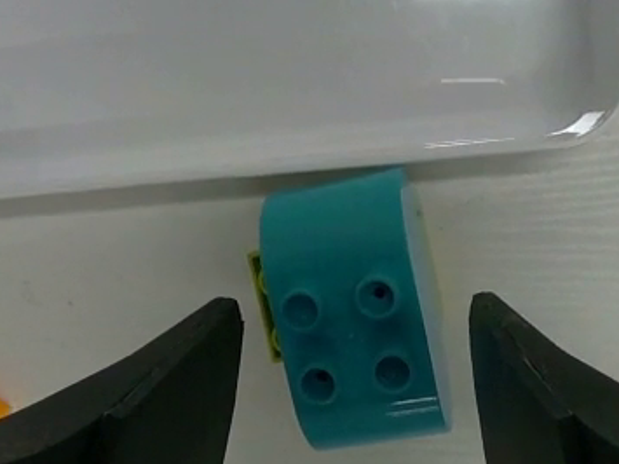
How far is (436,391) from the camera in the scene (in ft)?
0.474

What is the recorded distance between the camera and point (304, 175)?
0.200 metres

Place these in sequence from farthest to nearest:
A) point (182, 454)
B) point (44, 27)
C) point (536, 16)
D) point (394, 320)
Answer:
point (44, 27), point (536, 16), point (394, 320), point (182, 454)

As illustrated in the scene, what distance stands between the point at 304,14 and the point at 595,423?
145 mm

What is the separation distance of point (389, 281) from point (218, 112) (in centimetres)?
8.6

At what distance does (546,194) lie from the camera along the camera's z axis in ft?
0.615

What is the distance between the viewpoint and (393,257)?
0.465 feet

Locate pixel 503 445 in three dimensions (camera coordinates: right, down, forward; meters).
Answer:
(0.032, 0.035, 0.111)

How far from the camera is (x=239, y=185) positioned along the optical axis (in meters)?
0.206

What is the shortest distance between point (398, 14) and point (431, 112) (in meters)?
0.028

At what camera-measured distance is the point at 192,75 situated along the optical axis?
0.656ft

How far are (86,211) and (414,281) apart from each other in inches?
4.66

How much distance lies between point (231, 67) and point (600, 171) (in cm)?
10.8

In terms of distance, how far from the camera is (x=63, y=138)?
21.1 centimetres

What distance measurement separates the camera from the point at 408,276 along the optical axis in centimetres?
14.1

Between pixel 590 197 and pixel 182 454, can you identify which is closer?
pixel 182 454

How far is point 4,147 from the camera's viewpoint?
0.708ft

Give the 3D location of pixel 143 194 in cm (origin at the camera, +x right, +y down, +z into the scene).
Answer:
(-4.9, -1.1, 21.2)

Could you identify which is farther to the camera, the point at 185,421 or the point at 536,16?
the point at 536,16

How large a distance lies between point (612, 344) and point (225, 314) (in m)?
0.116

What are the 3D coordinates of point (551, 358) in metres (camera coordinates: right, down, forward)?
(0.037, 0.019, 0.101)

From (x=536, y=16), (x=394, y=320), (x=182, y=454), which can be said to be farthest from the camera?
(x=536, y=16)

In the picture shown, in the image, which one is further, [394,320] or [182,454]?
[394,320]
